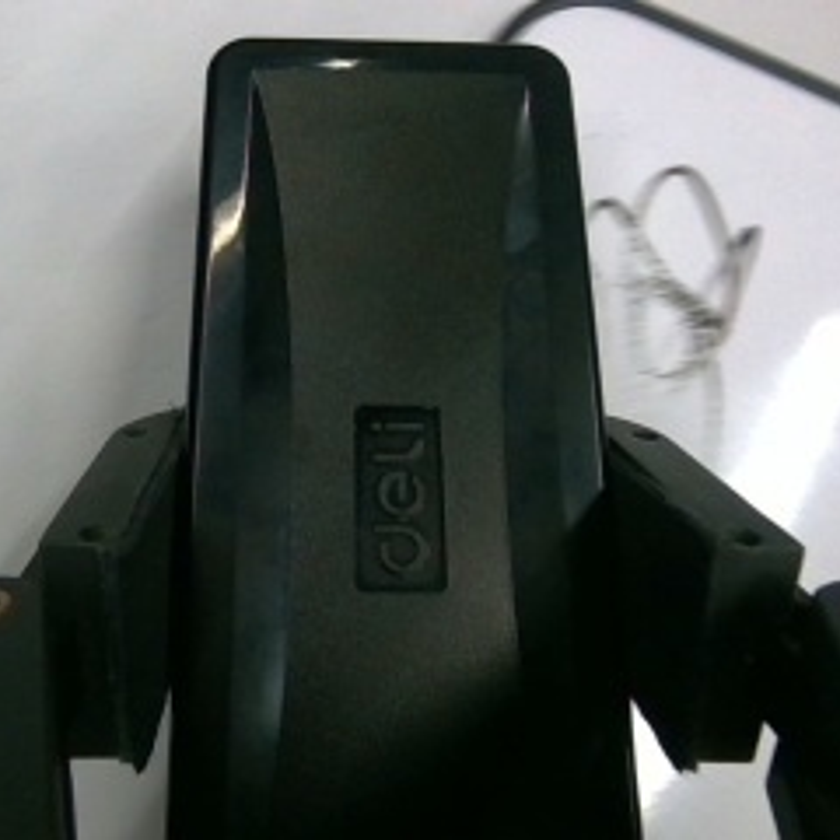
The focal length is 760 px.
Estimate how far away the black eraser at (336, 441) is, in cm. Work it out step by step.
Physical size: about 4.3 cm
Opposite edges: (190, 441), (600, 441)
Size in the image = 600 - 190 = 410 px
Depth = focal length * physical size / size in the image = 760 * 4.3 / 410 = 8.0 cm
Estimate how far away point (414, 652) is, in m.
0.073
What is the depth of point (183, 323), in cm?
12.9
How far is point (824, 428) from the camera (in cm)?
11.8
